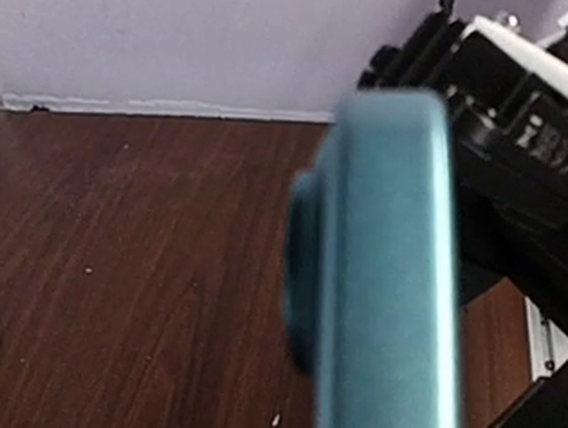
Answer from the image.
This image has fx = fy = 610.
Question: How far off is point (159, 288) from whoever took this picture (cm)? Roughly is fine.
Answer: 52 cm.

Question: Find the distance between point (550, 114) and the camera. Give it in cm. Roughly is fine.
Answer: 10 cm.

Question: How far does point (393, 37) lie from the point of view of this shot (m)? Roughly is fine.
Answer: 0.67 m.

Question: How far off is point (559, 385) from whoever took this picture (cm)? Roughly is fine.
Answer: 14 cm.

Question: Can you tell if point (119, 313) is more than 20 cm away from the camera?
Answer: Yep.

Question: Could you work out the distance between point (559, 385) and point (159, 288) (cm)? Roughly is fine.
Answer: 42 cm.

